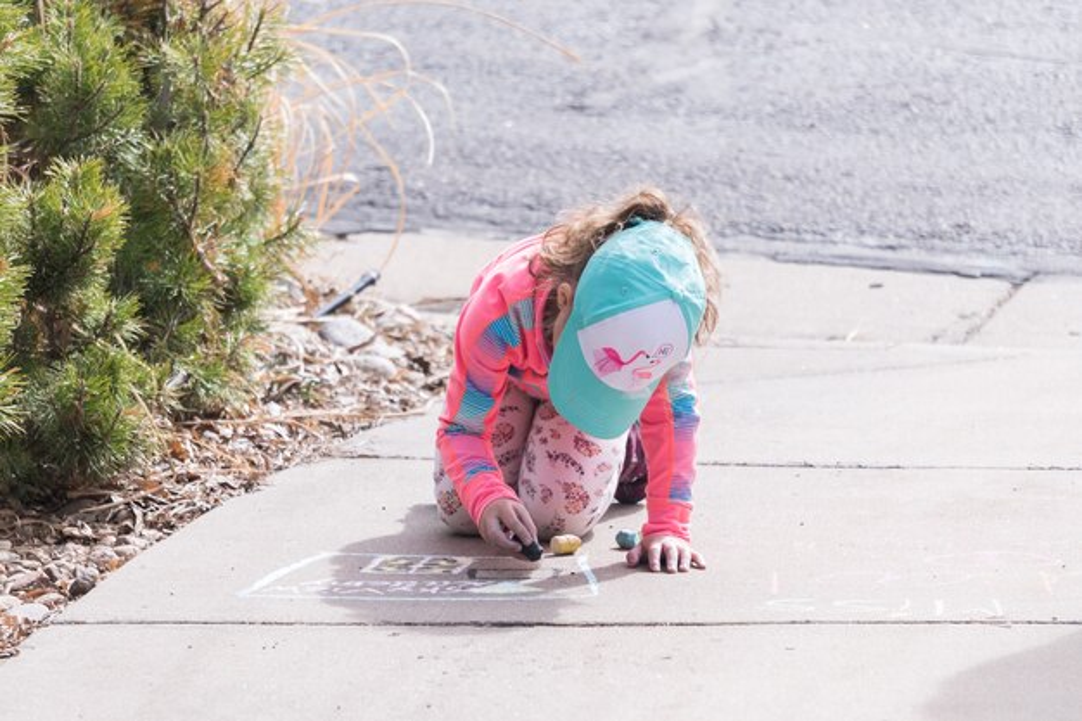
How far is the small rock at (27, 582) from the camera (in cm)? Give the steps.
Edge pixels: (5, 586), (45, 576)
Physical size ≈ 8.9 cm
Size in pixels = sqrt((45 - 5)^2 + (586 - 576)^2) = 41 px
Focal length ≈ 2890 px
Depth = focal length * physical size / size in pixels = 2890 * 8.9 / 41 = 627.3 cm
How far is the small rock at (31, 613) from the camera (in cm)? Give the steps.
Edge pixels: (6, 612), (50, 612)
Physical size ≈ 9.1 cm
Size in pixels = 50 - 6 = 44 px
Depth = focal length * physical size / size in pixels = 2890 * 9.1 / 44 = 597.7 cm
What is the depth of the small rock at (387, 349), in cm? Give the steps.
Edge pixels: (365, 346), (405, 358)
Physical size ≈ 13.6 cm
Size in pixels = sqrt((405 - 365)^2 + (358 - 346)^2) = 42 px
Depth = focal length * physical size / size in pixels = 2890 * 13.6 / 42 = 935.8 cm
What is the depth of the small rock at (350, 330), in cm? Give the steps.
Edge pixels: (320, 322), (373, 340)
Physical size ≈ 18.0 cm
Size in pixels = sqrt((373 - 320)^2 + (340 - 322)^2) = 56 px
Depth = focal length * physical size / size in pixels = 2890 * 18.0 / 56 = 928.9 cm
